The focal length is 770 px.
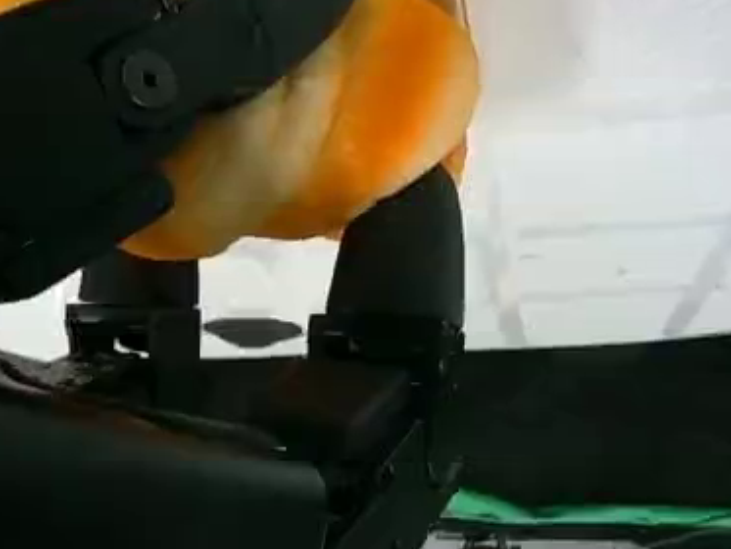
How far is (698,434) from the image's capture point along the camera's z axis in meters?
0.714

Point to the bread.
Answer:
[363,118]

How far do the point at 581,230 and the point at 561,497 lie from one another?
0.545 meters

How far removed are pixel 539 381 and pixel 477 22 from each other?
0.623m

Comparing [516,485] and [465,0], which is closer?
[465,0]

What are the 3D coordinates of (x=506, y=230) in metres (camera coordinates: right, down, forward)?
(0.051, -0.016, 0.281)

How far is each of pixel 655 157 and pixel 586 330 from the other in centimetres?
23.0

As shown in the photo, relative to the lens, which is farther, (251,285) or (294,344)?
(294,344)

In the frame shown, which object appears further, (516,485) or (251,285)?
(516,485)

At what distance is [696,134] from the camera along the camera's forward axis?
20.8cm

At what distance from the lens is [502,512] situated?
792mm

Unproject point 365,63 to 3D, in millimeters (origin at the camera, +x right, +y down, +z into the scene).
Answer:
(0, -34, 126)

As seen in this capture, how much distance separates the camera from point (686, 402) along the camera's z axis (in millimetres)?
715

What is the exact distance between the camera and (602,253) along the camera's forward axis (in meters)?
0.306

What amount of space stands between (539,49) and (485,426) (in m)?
0.633

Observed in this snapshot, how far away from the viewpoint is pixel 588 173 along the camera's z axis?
23.3 centimetres

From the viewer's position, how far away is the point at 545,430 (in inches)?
29.49

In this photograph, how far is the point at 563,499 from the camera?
759 millimetres
